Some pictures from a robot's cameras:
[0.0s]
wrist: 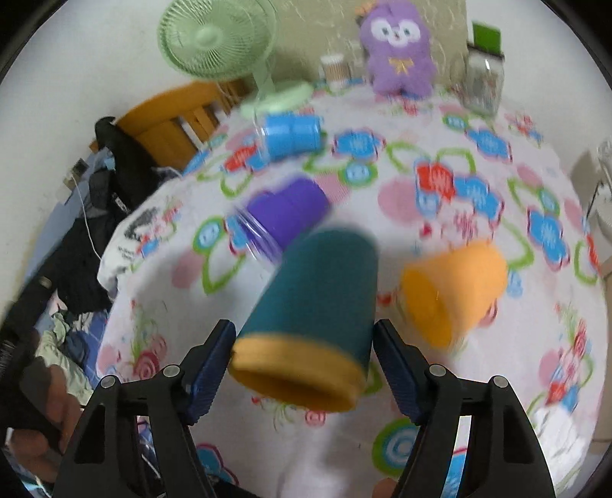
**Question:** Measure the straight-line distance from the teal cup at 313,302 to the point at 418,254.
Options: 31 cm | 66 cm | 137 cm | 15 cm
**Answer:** 15 cm

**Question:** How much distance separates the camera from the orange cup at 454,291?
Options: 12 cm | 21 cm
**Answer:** 12 cm

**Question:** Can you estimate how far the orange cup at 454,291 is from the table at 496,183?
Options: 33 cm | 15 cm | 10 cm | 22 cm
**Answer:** 22 cm

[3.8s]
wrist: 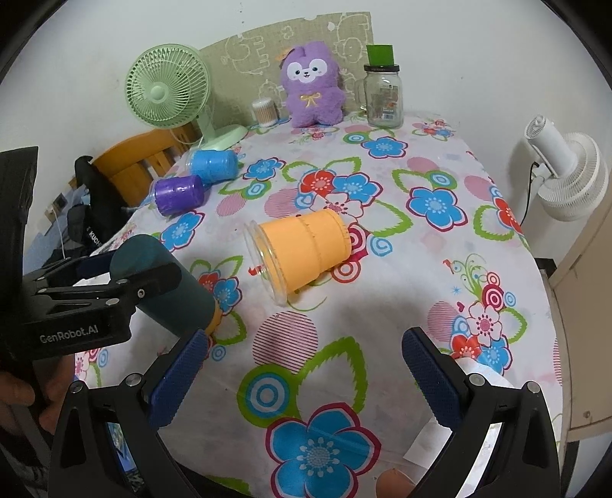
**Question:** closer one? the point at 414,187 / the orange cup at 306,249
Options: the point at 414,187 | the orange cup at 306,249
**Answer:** the orange cup at 306,249

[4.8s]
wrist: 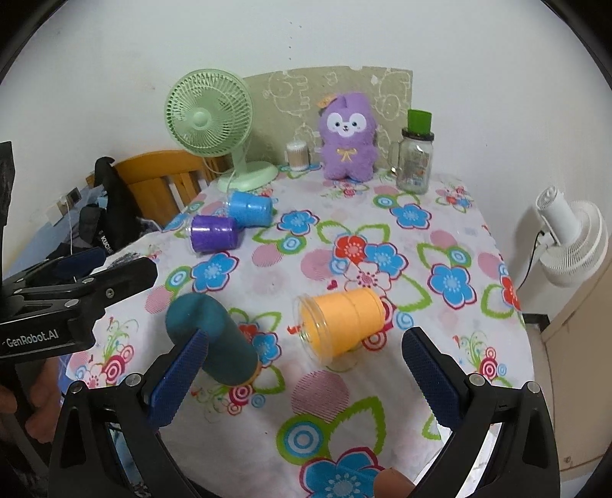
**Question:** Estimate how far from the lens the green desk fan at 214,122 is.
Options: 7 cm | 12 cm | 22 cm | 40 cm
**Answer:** 40 cm

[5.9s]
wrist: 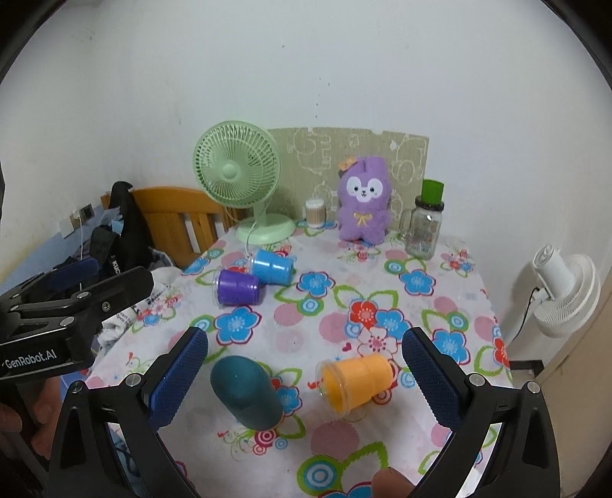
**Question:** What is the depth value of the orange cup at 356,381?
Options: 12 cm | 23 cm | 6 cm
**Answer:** 23 cm

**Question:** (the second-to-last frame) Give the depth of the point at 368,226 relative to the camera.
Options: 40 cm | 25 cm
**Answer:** 40 cm

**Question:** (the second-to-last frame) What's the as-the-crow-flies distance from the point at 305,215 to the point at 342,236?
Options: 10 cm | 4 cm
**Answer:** 10 cm

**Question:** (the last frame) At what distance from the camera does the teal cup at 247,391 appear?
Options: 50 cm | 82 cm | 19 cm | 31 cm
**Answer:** 19 cm

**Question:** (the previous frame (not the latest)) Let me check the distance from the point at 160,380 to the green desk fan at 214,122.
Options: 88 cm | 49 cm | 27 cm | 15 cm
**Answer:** 49 cm

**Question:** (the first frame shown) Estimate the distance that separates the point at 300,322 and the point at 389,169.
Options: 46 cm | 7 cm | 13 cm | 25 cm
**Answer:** 25 cm

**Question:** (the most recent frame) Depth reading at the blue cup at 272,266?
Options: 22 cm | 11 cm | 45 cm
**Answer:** 45 cm

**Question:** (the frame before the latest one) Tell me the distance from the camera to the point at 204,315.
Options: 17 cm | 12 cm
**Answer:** 17 cm

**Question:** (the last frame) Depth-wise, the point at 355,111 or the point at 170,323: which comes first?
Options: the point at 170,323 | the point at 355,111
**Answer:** the point at 170,323

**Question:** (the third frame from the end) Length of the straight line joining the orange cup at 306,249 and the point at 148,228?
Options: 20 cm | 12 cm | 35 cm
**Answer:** 35 cm

